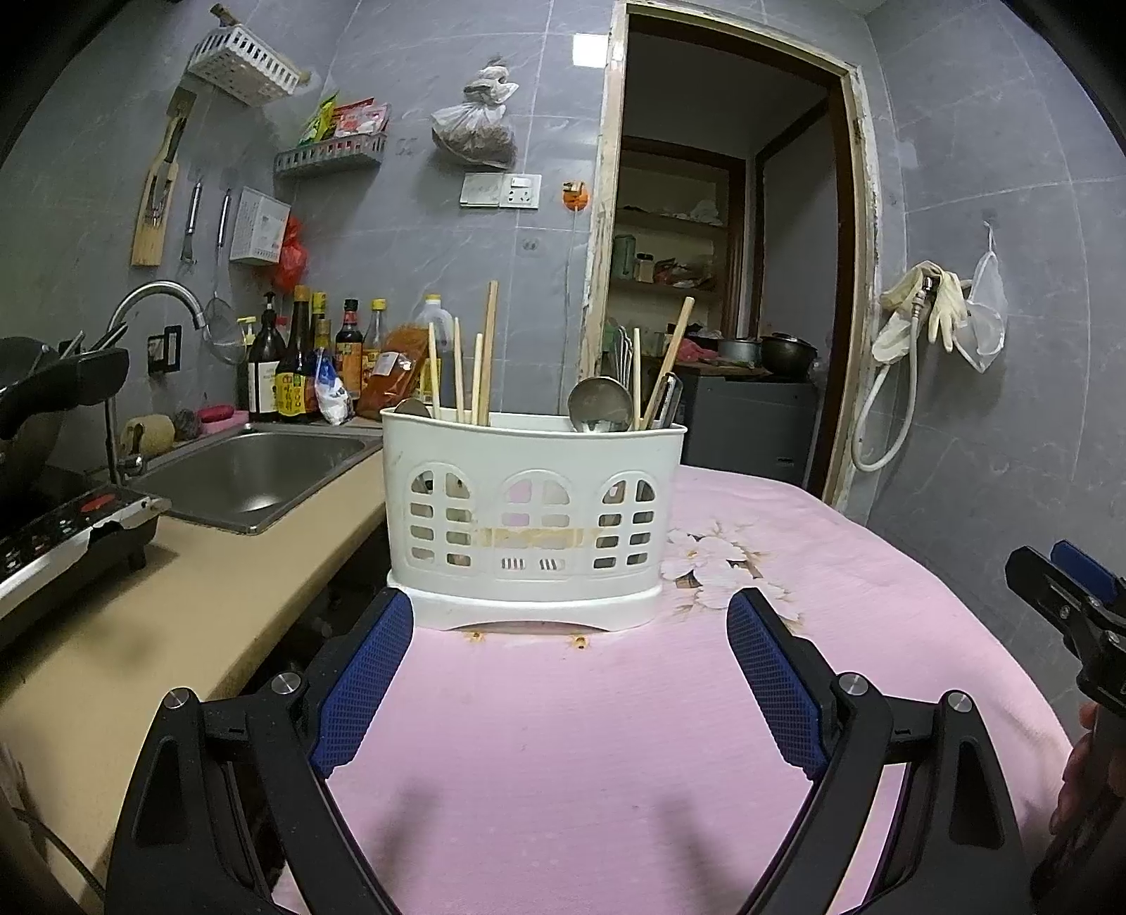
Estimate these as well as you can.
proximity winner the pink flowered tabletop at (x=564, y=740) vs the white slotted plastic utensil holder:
the pink flowered tabletop
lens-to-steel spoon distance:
0.277 metres
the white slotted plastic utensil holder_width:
0.171 metres
